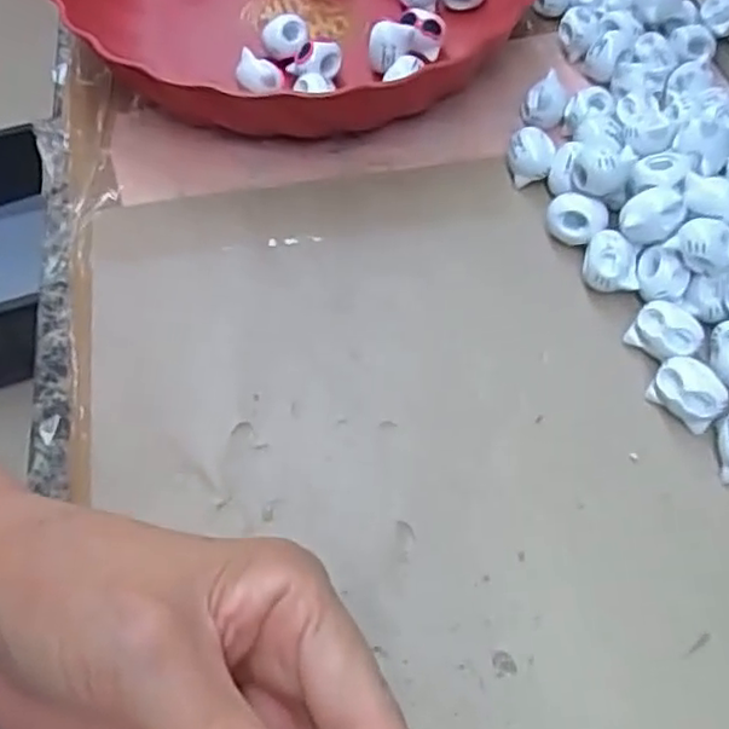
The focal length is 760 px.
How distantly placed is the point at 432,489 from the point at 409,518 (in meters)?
0.01

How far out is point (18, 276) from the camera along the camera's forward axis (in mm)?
1351

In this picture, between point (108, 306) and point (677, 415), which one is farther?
point (108, 306)

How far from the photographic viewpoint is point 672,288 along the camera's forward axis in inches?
11.95

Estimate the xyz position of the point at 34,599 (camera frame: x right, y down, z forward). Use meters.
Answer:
(-0.074, 0.052, 0.177)

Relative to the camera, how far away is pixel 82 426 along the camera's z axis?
0.29 metres

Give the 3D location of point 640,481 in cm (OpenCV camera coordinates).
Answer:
(9.9, 4.2, 27.4)

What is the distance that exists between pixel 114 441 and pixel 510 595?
0.15 metres

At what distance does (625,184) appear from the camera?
0.31 m

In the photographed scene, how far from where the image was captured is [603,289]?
0.31 metres

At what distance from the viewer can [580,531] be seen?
10.34 inches

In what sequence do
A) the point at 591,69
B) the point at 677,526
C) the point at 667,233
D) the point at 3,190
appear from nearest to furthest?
1. the point at 677,526
2. the point at 667,233
3. the point at 591,69
4. the point at 3,190

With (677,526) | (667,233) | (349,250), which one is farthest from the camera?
(349,250)

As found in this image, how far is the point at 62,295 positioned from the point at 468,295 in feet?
0.56

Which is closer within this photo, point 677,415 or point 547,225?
point 677,415

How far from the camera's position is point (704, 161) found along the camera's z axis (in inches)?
12.29

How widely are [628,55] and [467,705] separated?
315 millimetres

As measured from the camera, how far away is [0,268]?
1339 mm

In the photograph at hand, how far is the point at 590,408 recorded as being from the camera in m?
0.29

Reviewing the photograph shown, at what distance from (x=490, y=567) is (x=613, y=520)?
0.05 m

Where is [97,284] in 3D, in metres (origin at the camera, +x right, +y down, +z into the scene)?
(-0.113, -0.034, 0.325)

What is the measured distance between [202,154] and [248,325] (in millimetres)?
105
